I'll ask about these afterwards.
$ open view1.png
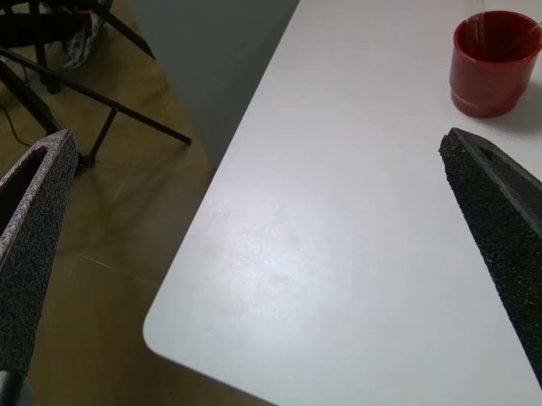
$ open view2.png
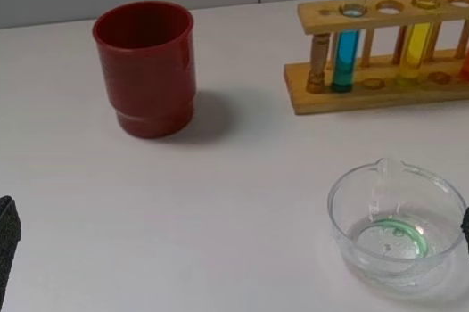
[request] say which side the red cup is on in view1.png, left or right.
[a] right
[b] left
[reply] [a]
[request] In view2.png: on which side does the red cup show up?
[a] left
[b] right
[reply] [a]
